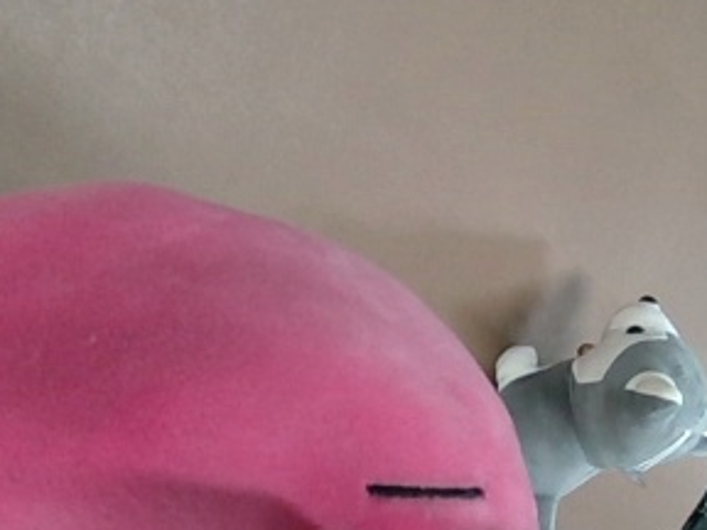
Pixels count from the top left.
1. Which of the two, point column 703, row 256 or point column 551, row 283, is further from the camera?
a. point column 703, row 256
b. point column 551, row 283
a. point column 703, row 256
2. Could you check which is nearer to the camera, point column 79, row 278 or point column 455, row 155?
a. point column 79, row 278
b. point column 455, row 155
a. point column 79, row 278
3. How far is it from point column 332, row 84 over to point column 455, row 155?
a. 12 cm
b. 23 cm
a. 12 cm
4. Distance of point column 82, row 42 from the lens?
a. 48 cm
b. 28 cm
a. 48 cm
5. Depth-wise, which is further back, point column 691, row 1 or point column 332, row 84?
a. point column 691, row 1
b. point column 332, row 84
a. point column 691, row 1
